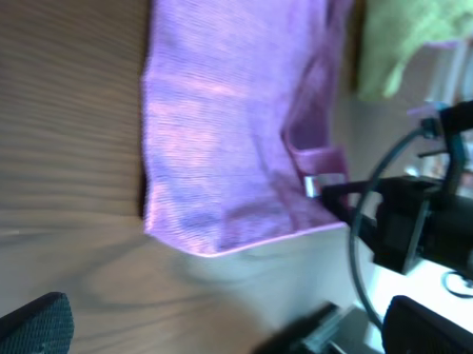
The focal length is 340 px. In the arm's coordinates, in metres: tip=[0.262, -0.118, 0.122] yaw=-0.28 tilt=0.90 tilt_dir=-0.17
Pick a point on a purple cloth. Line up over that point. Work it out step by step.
Purple cloth: pixel (240, 75)
Where the gripper would land: (14, 194)
Error right in the picture ≈ 0.184 m
Error up in the picture ≈ 0.052 m
Picture right, in the arm's axes = (cos(yaw), sin(yaw)) = (cos(-0.28), sin(-0.28)) = (0.961, -0.276)
Picture up, in the arm's axes = (-sin(yaw), cos(yaw)) = (0.276, 0.961)
Move = error right × picture right + error up × picture up = 0.184 × (0.961, -0.276) + 0.052 × (0.276, 0.961) = (0.191, -0.001) m
Goal = tip + move = (0.262, -0.118) + (0.191, -0.001) = (0.453, -0.119) m
Length of the move = √(0.191² + (-0.001)²) = 0.191 m
Lined up already (within 0.02 m)? 0.191 ≥ 0.02, so no
